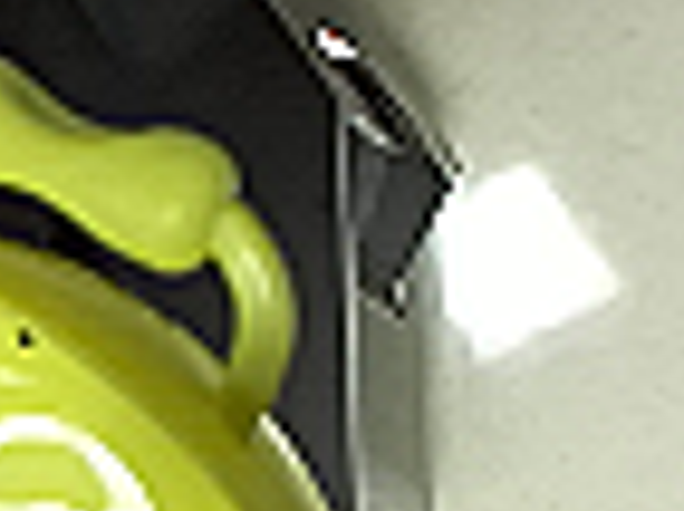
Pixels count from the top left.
Along the camera's viewing axis, the point at x=602, y=197 is 825 mm out.
Looking through the camera, the point at x=592, y=371 is about 848 mm away.
A straight line from the point at x=197, y=284 to the point at x=438, y=62 would be 365 mm long.
The camera sees the point at x=197, y=284 at a depth of 568 mm.
Of the point at x=216, y=409 and the point at x=438, y=62, the one in front from the camera's view is the point at x=216, y=409.
